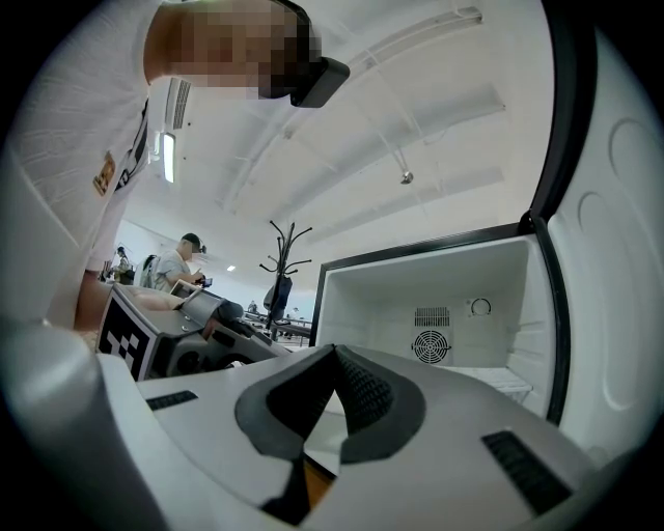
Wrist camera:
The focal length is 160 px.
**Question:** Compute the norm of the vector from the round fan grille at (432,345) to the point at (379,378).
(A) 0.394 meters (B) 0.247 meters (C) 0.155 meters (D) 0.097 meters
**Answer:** (A)

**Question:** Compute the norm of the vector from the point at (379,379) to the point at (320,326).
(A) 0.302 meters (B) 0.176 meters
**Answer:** (A)

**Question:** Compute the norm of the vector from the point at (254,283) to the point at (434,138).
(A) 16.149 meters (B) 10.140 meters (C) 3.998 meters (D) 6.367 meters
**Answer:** (D)

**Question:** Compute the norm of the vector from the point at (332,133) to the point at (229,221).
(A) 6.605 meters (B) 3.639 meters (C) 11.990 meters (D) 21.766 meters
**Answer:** (B)

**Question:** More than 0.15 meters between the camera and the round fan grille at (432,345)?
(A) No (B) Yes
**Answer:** (B)

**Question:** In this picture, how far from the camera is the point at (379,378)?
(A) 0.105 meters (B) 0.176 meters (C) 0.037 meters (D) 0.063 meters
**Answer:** (D)

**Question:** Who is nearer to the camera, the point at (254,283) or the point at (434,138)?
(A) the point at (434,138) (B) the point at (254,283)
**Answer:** (A)

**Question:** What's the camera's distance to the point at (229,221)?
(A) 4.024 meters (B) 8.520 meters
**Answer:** (A)

